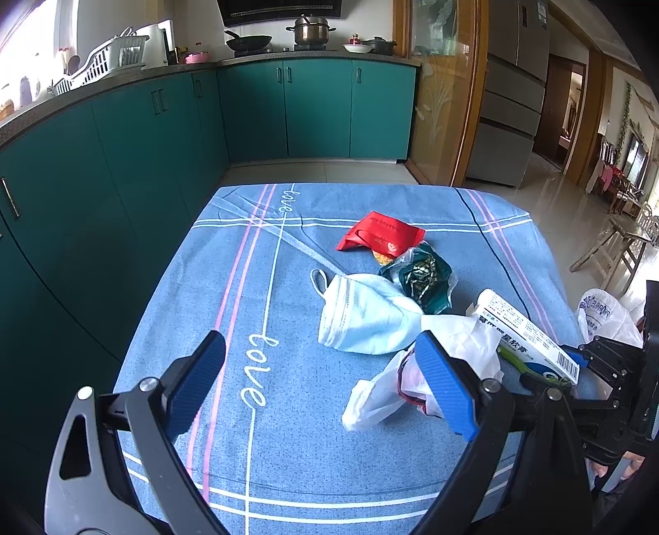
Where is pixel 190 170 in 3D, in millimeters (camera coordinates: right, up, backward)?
(-628, 459, -1055)

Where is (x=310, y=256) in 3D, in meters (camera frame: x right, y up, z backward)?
(-0.010, 0.010, -0.284)

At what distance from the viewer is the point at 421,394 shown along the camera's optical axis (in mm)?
130

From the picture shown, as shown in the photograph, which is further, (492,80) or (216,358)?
(492,80)

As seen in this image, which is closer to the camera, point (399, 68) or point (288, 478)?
point (288, 478)

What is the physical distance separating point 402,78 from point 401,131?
39.4cm

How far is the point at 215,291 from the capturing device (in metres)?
0.246

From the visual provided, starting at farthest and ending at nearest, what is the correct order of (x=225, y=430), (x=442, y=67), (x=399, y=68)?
(x=399, y=68)
(x=442, y=67)
(x=225, y=430)

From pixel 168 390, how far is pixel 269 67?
1.696 meters

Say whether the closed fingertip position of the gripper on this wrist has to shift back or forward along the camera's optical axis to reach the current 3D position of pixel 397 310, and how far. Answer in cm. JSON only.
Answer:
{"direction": "forward", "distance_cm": 4.1}

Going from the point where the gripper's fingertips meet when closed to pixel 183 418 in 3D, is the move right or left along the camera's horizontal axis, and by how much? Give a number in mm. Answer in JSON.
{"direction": "left", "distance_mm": 45}

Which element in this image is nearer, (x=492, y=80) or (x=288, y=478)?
(x=288, y=478)

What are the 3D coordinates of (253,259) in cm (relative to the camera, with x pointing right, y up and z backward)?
(-7.4, 0.7, -28.1)

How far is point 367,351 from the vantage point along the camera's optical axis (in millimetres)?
181

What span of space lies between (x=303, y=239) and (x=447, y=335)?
0.208 metres

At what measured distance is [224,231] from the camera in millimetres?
319

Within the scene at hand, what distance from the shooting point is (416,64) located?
1.156m

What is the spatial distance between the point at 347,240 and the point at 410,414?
19.1cm

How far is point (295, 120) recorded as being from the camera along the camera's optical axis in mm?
1455

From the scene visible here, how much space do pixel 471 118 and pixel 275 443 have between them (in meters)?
1.356

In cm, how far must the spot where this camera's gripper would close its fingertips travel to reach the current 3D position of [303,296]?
11.4

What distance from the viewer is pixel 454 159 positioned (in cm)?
106.9

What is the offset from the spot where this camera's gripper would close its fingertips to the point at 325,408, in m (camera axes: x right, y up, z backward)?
(0.005, -0.071, -0.036)

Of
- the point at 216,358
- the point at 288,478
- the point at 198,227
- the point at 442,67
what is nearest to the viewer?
the point at 216,358

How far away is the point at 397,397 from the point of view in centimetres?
14.9

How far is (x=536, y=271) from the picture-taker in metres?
0.258

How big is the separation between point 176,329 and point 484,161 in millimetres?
2004
